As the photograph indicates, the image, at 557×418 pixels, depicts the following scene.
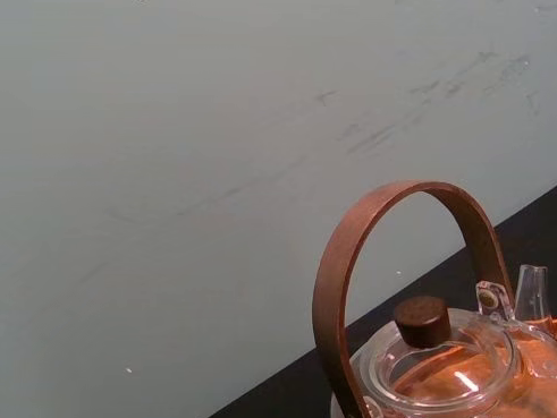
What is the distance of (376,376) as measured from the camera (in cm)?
22.5

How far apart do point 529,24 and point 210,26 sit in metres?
0.360

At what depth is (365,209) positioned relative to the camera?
0.210 meters

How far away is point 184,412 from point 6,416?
0.144m

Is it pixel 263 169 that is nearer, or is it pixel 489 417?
pixel 489 417

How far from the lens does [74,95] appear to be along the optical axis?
1.114 ft

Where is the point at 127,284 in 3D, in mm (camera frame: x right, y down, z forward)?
(-126, 64, 371)

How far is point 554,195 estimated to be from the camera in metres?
0.529

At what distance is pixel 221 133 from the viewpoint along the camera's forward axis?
1.269 feet

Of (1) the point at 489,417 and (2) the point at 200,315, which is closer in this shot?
(1) the point at 489,417

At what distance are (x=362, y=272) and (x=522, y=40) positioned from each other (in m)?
0.314

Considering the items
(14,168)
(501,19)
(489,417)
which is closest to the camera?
(489,417)

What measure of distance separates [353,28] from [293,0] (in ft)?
0.213

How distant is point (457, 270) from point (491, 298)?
0.224m

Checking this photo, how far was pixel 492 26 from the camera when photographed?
483 mm

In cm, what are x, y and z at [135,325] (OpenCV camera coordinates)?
(-12.1, 9.9, 37.7)

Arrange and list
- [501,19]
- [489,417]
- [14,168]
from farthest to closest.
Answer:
[501,19] → [14,168] → [489,417]

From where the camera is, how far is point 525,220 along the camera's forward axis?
504 mm

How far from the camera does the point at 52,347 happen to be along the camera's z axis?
353 millimetres

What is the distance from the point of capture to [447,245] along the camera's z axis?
496 millimetres

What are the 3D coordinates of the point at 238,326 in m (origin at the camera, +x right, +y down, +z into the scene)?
(-0.037, 0.108, 0.413)

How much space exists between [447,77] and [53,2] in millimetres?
374

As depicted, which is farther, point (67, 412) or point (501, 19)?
point (501, 19)
